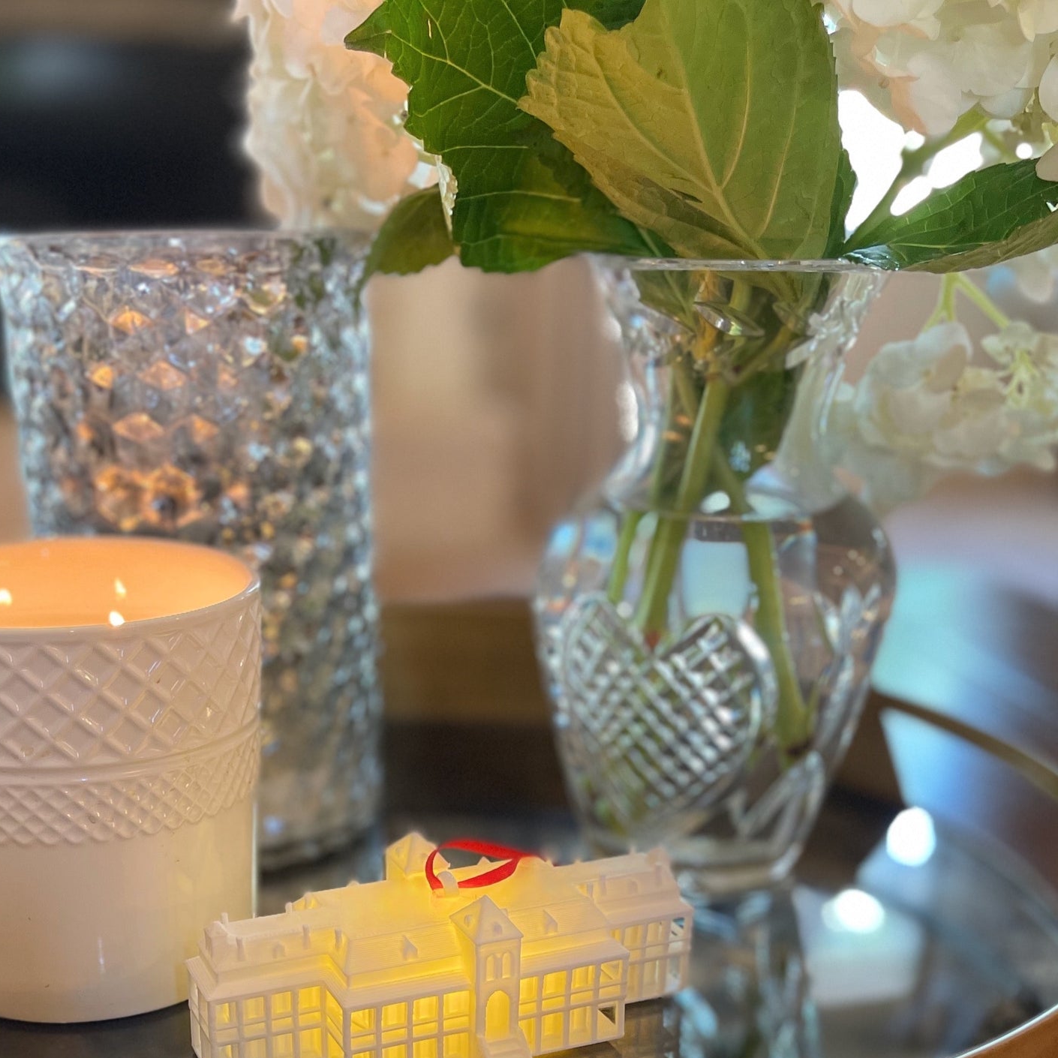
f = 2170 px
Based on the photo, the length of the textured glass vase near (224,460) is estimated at 176 mm.
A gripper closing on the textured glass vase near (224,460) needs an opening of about 100 mm.
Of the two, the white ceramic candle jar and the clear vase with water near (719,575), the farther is the clear vase with water.
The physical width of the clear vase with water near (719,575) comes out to 95 mm.
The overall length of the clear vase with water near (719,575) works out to 172 mm.
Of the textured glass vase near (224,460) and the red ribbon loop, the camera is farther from the textured glass vase.
